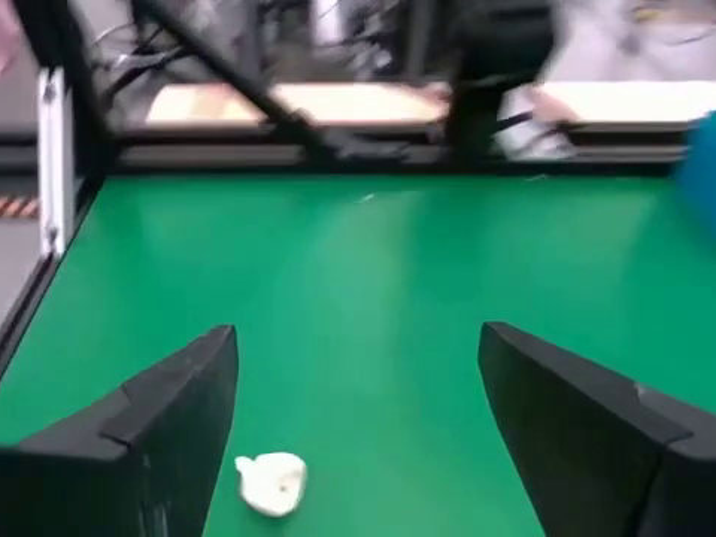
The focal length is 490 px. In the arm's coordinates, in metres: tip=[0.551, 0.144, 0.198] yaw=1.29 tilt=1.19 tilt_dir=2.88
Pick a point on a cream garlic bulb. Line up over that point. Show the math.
Cream garlic bulb: at (273, 482)
Going straight down, the gripper lands: below the picture
Offset right in the picture: about -0.035 m
Offset up in the picture: about 0.049 m
Picture right, in the arm's axes = (cos(yaw), sin(yaw)) = (cos(1.29), sin(1.29)) = (0.277, 0.961)
Picture up, in the arm's axes = (-sin(yaw), cos(yaw)) = (-0.961, 0.277)
Move = offset right * picture right + offset up * picture up = -0.035 * (0.277, 0.961) + 0.049 * (-0.961, 0.277) = (-0.057, -0.020) m
Goal = tip + move = (0.551, 0.144) + (-0.057, -0.020) = (0.494, 0.124) m
Length of the move = sqrt((-0.057)^2 + (-0.020)^2) = 0.060 m
Lined up already (within 0.02 m)? 0.060 >= 0.02, so no
